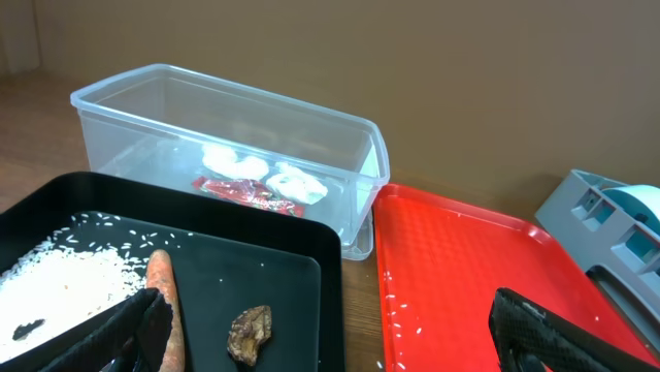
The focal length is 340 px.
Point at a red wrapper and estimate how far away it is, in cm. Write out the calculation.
Pixel: (249, 192)
Edge pixels: (195, 180), (299, 204)
Apparent span = sqrt((299 - 195)^2 + (204 - 180)^2) = 107 px
True span ≈ 10.9 cm
Depth = focal length * true span / apparent span = 340 * 10.9 / 107 = 34.6 cm
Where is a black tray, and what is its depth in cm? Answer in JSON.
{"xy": [271, 252], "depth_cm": 35.2}
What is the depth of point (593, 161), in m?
0.60
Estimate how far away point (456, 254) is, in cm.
43.7
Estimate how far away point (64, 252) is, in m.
0.28
